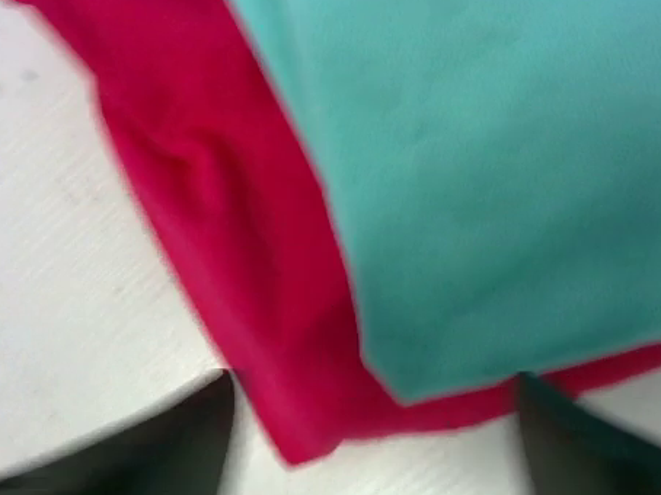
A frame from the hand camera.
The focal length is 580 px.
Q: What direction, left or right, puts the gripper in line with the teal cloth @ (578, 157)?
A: Right.
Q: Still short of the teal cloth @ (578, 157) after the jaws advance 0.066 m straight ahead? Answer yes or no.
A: No.
